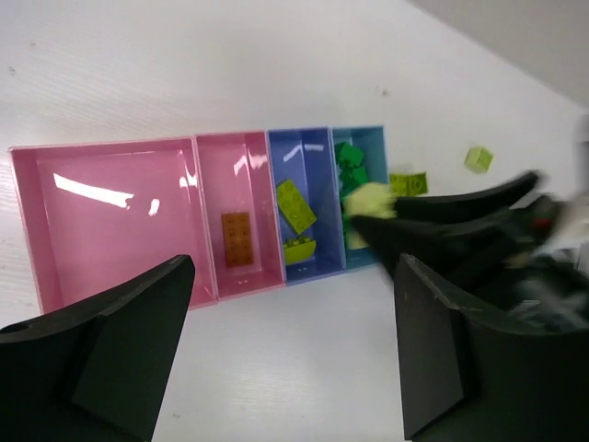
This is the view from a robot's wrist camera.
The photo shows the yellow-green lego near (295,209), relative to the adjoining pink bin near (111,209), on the right.
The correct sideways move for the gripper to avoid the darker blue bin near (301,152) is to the left.
